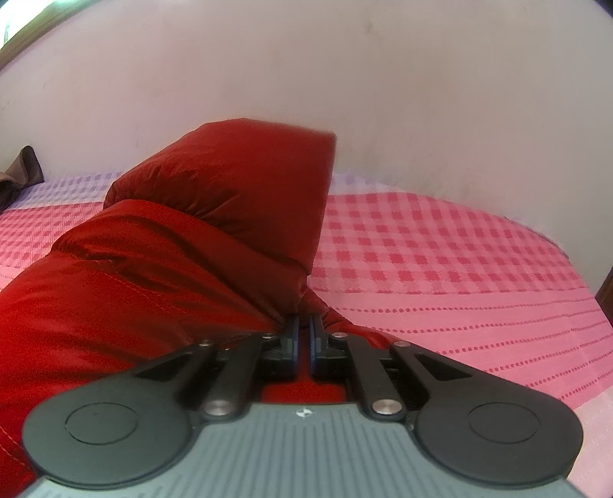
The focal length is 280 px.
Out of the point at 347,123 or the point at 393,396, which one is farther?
the point at 347,123

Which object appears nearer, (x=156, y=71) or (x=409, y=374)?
(x=409, y=374)

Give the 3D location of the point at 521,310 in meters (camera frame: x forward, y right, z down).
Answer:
(0.194, 0.204, 0.046)

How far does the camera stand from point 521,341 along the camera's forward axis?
6.63 inches

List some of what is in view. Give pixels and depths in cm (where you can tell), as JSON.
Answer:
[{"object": "pink checked bedspread", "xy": [441, 268], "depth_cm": 24.1}, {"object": "dark cloth", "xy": [23, 172]}]

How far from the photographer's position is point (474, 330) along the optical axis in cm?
18.3

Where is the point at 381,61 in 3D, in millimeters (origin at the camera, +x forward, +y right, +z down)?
(284, 105, -255)

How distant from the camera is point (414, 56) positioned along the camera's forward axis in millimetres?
270

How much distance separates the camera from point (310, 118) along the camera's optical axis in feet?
1.133

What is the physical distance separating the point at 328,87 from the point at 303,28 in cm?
9.2

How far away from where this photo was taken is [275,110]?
34.3 centimetres

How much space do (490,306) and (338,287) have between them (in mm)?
139

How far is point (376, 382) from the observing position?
68mm

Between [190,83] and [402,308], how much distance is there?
0.391 metres

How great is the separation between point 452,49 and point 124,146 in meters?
0.516

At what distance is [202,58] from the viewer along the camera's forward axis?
0.983 ft

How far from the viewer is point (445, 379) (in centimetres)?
7.1

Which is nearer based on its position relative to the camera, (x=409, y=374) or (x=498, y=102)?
(x=409, y=374)
